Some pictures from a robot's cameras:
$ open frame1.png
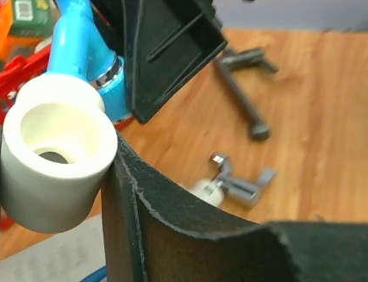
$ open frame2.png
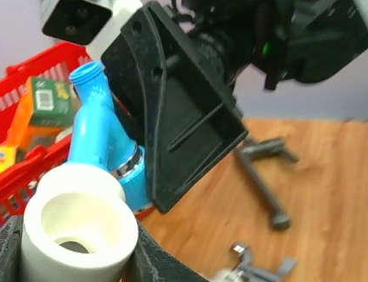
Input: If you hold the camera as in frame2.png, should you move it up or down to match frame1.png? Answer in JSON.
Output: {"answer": "down"}
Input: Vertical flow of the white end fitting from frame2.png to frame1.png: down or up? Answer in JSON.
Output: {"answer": "up"}
